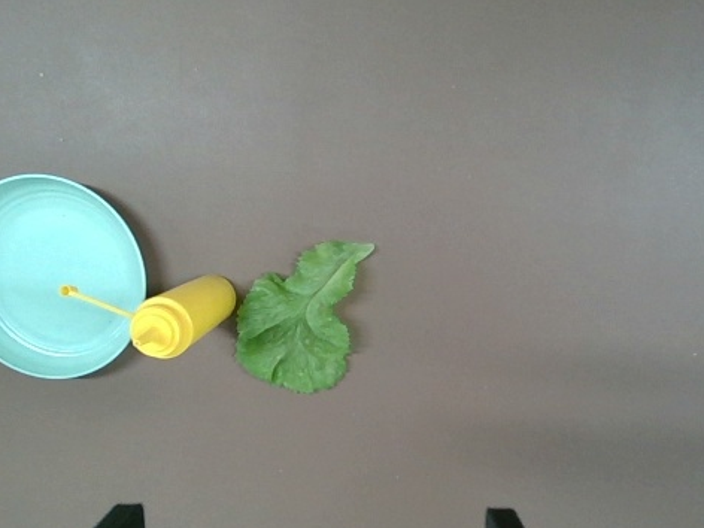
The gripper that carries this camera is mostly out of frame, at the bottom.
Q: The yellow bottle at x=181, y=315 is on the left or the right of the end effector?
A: left
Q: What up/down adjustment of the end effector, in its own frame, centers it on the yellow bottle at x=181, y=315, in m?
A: You'd move 0.026 m up.
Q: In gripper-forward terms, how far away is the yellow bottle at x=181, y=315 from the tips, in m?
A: 0.272 m from the fingertips.
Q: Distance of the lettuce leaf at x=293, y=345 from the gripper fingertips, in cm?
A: It measures 40.5 cm.
